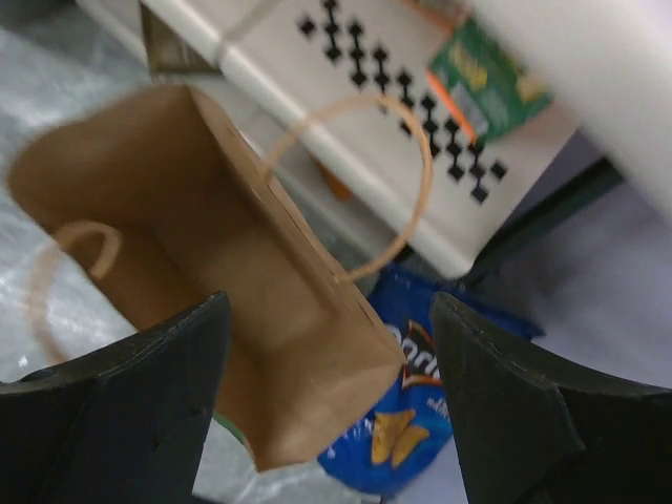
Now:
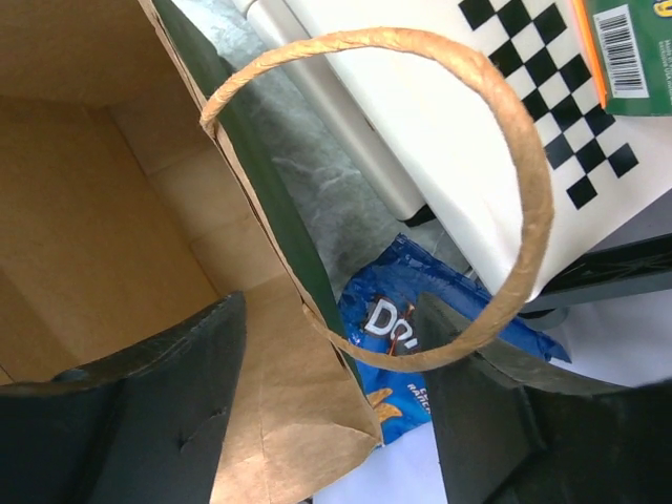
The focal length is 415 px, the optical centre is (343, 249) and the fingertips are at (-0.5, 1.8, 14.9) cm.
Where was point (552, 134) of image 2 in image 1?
[450, 162]
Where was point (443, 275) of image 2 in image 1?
[426, 286]
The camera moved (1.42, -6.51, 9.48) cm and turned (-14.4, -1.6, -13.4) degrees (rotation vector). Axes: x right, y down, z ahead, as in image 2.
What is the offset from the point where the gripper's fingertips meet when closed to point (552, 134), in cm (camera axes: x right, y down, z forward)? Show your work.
In image 1: (450, 162)
Lens distortion: small
Corrected for the turn = (450, 162) rotated by (14.4, 1.6, 13.4) degrees = (504, 77)
Disparity in y = 77 - 134 = -57 px
Pixels from centre = 77 - 249 = -172 px
Depth = (focal length * move down - pixels from centre * move ahead) / disparity = (415 * (-6.51) - (-172) * 9.48) / (-57) = (-2701.65 - (-1630.56)) / (-57) = -1071.09 / (-57) = 18.8 cm
Right of the camera: about 9.6 cm
Down from the camera: about -5.3 cm
From the fingertips = (right, down, depth) - fingertips = (9.6, -5.3, 18.8) - (-0.5, 1.8, 14.9) = (10.1, -7.1, 3.9) cm
Between the fingers? no
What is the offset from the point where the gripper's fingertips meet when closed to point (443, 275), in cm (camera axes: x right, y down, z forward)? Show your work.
In image 1: (426, 286)
Lens distortion: small
Corrected for the turn = (426, 286) rotated by (14.4, 1.6, 13.4) degrees = (440, 202)
Disparity in y = 202 - 275 = -73 px
Pixels from centre = 202 - 249 = -47 px
Depth = (focal length * move down - pixels from centre * move ahead) / disparity = (415 * (-6.51) - (-47) * 9.48) / (-73) = (-2701.65 - (-445.56)) / (-73) = -2256.09 / (-73) = 30.9 cm
Right of the camera = (x - centre x) * depth / focal length = (443 - 343) * 30.9 / 415 = 7.4 cm
Down from the camera = (y - centre y) * depth / focal length = (275 - 249) * 30.9 / 415 = 1.9 cm
From the fingertips = (right, down, depth) - fingertips = (7.4, 1.9, 30.9) - (-0.5, 1.8, 14.9) = (7.9, 0.1, 16.0) cm
Between the fingers? no
